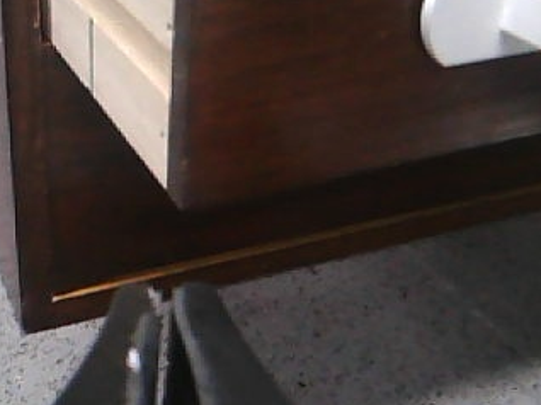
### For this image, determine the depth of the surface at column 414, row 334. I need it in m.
0.336 metres

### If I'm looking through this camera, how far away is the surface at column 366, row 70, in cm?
18.5 centimetres

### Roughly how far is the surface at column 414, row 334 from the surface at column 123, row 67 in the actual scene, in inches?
7.1 inches

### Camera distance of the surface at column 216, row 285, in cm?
34.3 centimetres

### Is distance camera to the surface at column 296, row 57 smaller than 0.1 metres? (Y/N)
N

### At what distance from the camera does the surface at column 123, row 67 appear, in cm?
20.3 centimetres

